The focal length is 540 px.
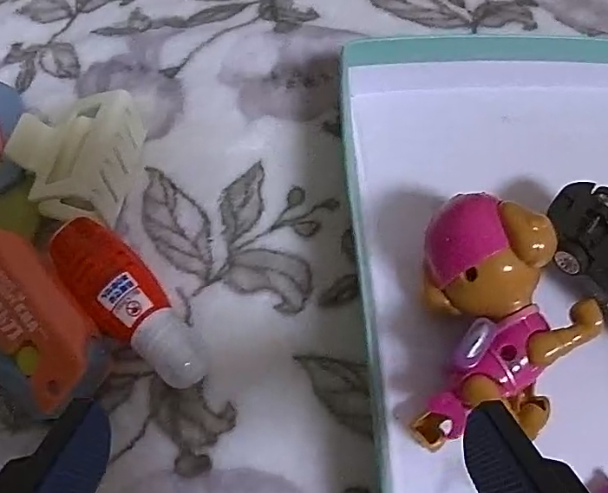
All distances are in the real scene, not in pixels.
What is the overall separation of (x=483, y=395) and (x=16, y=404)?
16.5cm

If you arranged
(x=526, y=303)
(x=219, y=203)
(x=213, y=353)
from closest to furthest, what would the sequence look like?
(x=526, y=303), (x=213, y=353), (x=219, y=203)

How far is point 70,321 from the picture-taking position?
0.164m

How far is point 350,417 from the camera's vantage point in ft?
0.557

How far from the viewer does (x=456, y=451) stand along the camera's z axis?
160 mm

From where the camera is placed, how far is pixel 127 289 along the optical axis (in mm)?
173

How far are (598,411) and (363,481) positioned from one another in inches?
3.39

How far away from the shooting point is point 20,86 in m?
0.246

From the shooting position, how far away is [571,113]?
0.703 feet

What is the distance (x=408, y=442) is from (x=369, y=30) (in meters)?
0.186

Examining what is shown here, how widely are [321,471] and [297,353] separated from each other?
4.1cm

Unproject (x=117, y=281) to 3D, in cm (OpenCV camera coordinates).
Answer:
(-6.4, 1.2, 17.5)

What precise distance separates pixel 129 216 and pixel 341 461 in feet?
0.408

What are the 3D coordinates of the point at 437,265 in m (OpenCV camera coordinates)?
(0.041, 0.006, 0.160)

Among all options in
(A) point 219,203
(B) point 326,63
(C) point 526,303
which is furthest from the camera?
(B) point 326,63

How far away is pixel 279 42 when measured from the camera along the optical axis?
0.238m

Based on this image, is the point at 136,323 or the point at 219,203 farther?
the point at 219,203

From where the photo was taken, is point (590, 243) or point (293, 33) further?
point (293, 33)

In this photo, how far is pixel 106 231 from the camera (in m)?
0.189

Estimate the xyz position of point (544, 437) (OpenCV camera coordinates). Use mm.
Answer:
(82, 64, 159)

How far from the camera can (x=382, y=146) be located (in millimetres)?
210

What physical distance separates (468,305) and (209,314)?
9.0cm

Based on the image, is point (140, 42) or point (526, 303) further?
point (140, 42)
